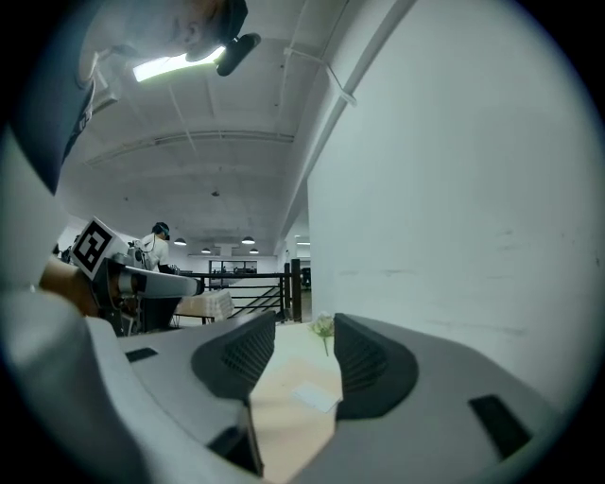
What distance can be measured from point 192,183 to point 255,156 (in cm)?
214.0

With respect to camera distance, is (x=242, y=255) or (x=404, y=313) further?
(x=242, y=255)

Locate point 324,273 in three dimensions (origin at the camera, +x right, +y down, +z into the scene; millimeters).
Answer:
(147, 241, 1097)

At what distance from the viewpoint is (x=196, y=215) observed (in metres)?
4.743

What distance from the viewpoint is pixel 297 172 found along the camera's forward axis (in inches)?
80.47

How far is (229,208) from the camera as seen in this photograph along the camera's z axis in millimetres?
4722

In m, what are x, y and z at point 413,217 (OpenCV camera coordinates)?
(0.346, -0.081, 0.392)

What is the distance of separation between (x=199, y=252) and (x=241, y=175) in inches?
203.55

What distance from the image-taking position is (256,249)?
6.309 m

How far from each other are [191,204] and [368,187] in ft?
18.565

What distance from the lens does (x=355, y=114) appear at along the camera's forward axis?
2.109ft

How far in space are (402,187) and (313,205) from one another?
1.030 m

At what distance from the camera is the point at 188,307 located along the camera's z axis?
1.430 metres

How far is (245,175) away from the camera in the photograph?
3.349 m

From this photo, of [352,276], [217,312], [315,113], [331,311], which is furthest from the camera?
[217,312]

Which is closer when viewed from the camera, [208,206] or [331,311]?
[331,311]

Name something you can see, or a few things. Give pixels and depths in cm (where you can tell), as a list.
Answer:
- folder [289,412]
- flowers [325,327]: 60.1 cm

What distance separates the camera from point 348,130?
2.417ft
